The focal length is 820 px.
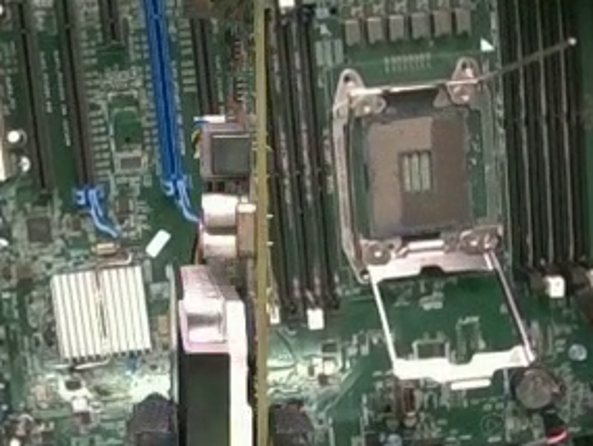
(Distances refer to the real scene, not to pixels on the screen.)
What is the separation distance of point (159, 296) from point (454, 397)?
0.156m

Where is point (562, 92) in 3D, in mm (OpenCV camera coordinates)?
(125, -62, 408)

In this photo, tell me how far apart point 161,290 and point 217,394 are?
0.267 metres

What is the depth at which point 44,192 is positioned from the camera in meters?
0.372

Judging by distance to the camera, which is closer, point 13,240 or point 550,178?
point 13,240

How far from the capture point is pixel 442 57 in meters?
0.397

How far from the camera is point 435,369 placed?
14.55 inches

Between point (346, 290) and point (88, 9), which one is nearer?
point (88, 9)

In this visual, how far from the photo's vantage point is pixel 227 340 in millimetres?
133

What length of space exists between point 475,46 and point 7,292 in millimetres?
252

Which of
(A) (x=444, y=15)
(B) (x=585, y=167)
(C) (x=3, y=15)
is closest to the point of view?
(C) (x=3, y=15)

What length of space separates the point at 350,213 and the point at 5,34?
183 millimetres

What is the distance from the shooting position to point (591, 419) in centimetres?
44.3

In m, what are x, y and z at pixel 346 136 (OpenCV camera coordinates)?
(0.023, -0.041, 0.394)

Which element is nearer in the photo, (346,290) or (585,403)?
(346,290)

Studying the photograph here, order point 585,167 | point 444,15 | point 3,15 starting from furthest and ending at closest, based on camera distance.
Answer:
point 585,167 → point 444,15 → point 3,15

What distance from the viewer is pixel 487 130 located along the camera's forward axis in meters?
0.406

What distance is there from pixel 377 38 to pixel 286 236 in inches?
4.01

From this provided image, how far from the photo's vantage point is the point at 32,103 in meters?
0.366

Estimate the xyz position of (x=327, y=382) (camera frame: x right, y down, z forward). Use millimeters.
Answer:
(14, 78, 415)

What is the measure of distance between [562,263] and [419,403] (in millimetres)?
97

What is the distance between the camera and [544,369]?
43.0 cm

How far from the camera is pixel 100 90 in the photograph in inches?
14.68
